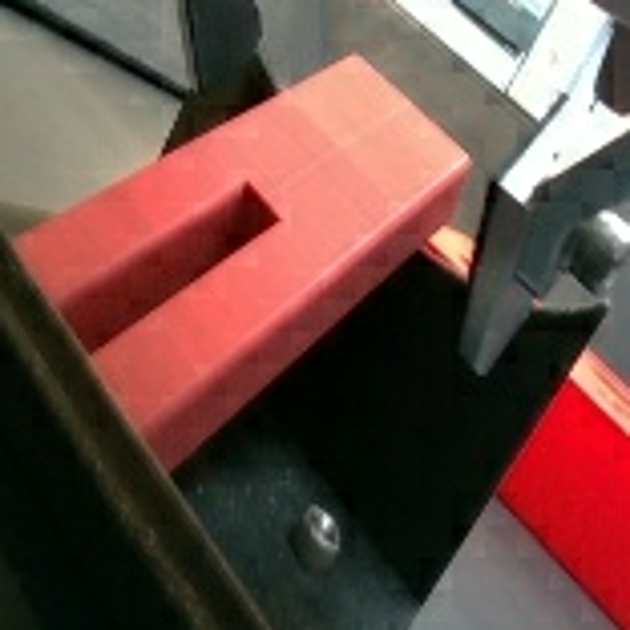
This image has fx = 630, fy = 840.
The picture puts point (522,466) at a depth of 270 mm.
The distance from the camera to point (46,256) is 116 mm.
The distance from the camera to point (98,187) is 223 mm.
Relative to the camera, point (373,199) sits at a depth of 140 mm.
